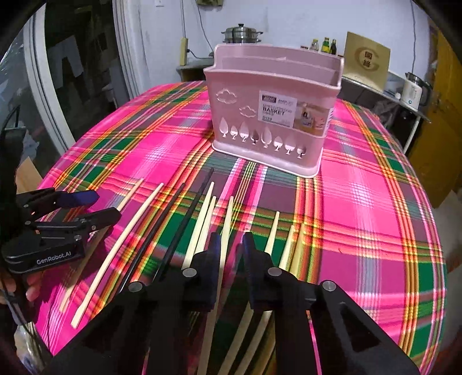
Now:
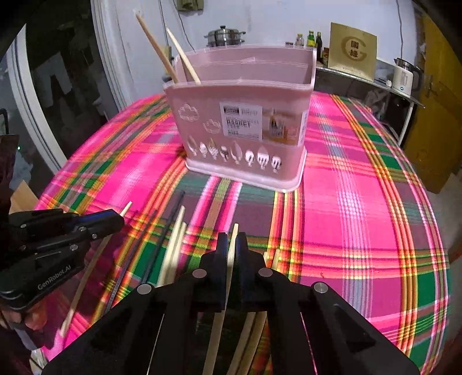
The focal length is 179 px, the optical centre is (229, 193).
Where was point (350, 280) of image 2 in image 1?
[363, 257]
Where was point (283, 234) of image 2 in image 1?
[306, 212]
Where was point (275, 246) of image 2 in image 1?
[300, 221]
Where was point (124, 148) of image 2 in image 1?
[144, 128]
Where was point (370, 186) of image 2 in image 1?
[378, 182]
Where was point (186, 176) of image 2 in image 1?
[213, 156]
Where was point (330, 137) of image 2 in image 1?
[342, 137]
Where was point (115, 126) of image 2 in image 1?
[133, 108]
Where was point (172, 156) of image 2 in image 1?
[198, 138]
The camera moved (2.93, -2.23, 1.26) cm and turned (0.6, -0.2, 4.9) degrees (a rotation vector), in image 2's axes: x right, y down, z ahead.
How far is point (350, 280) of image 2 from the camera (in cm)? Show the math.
Match in image 1: (363, 257)
Lens distortion: too large to triangulate
Depth ~ 11.0 cm
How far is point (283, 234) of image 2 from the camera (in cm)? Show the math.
Match in image 1: (306, 212)
Lens distortion: too large to triangulate
Depth ~ 14.9 cm
